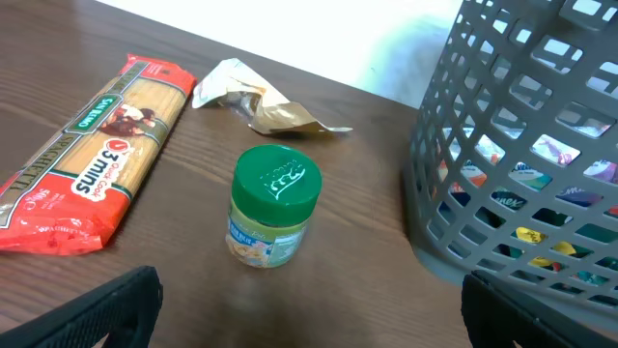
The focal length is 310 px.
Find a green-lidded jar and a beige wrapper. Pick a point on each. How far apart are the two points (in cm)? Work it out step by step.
Green-lidded jar: at (277, 178), depth ~ 22.8 cm
Beige wrapper: at (233, 87), depth ~ 40.7 cm
Offset across the image ~ 13.9 cm
Depth offset = 40.7 - 22.8 = 17.9 cm
Distance = sqrt(offset across the image**2 + depth offset**2) = sqrt(13.9**2 + 17.9**2) = 22.7 cm
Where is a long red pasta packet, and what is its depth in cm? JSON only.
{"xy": [68, 193], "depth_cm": 23.3}
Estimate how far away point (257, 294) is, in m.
0.246
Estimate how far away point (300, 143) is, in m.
0.419
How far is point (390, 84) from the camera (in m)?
0.596
